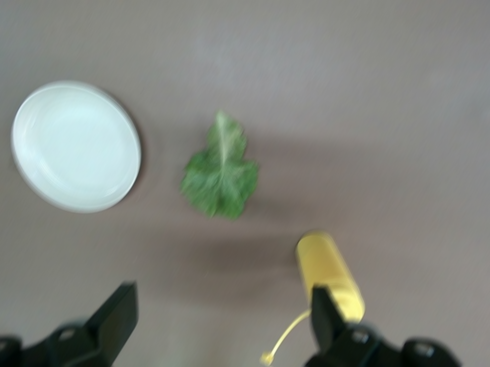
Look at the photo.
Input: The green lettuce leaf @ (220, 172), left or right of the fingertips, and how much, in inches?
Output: 1.1 in left
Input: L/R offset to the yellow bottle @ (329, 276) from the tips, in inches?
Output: 4.6 in right
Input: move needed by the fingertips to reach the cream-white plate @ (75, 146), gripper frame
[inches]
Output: 10.3 in left, 3.3 in up, 12.7 in forward
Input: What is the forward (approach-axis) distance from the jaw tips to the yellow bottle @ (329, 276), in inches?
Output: roughly 7.9 in
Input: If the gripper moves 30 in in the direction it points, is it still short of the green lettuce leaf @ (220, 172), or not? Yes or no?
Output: no
